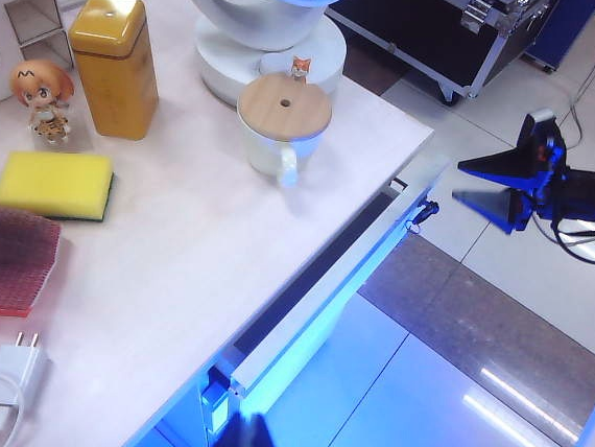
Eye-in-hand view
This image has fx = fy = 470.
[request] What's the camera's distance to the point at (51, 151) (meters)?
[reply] 0.548
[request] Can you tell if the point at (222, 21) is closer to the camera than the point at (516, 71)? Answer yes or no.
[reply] Yes
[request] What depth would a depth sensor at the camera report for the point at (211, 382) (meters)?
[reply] 0.588
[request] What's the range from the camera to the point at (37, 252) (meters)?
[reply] 0.442
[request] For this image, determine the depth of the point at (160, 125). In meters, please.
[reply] 0.594
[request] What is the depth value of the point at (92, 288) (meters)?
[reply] 0.457
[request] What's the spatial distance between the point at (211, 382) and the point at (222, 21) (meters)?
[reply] 0.441
